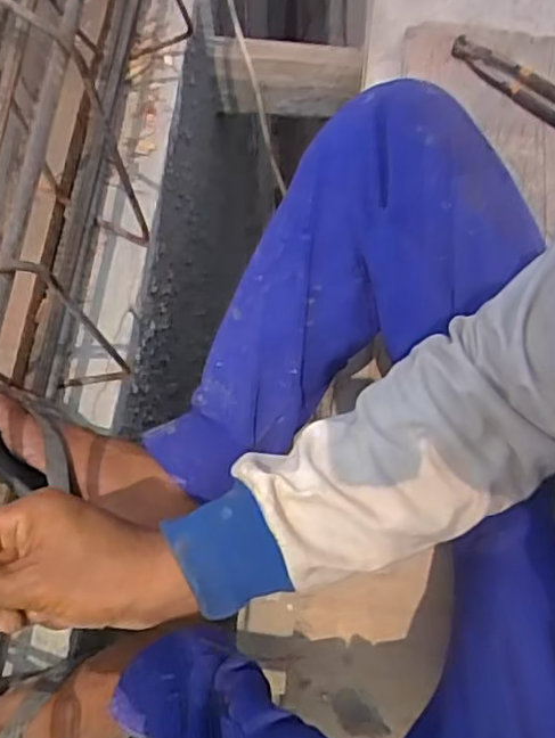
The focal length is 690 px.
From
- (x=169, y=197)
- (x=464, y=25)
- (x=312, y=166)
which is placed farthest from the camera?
(x=464, y=25)

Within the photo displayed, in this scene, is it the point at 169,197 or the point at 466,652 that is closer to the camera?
the point at 466,652

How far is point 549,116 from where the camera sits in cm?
91.6

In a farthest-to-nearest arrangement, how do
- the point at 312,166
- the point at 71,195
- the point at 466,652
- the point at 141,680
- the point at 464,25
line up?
the point at 464,25
the point at 71,195
the point at 312,166
the point at 141,680
the point at 466,652

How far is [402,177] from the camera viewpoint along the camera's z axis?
0.557 meters

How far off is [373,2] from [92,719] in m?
0.993

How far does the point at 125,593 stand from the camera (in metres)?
0.375

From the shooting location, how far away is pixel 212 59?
3.498 ft

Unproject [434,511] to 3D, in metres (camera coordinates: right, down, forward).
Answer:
(0.093, 0.085, 0.404)

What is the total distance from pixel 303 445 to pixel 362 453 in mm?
43

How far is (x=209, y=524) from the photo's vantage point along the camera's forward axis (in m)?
0.388

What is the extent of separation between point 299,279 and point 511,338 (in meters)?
0.250

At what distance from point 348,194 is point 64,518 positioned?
1.138 feet

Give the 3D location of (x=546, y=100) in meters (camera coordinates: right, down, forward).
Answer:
(0.361, -0.360, 0.927)

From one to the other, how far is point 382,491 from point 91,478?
30.2cm

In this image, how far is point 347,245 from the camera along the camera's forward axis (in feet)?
1.887

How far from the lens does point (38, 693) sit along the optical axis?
555 mm

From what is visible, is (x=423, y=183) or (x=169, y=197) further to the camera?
(x=169, y=197)

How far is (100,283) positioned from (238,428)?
28.6 centimetres

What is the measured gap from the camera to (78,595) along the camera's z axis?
0.367 metres

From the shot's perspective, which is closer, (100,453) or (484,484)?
(484,484)

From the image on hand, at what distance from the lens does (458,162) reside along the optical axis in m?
0.555

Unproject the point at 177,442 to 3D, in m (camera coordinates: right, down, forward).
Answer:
(-0.089, 0.065, 0.614)
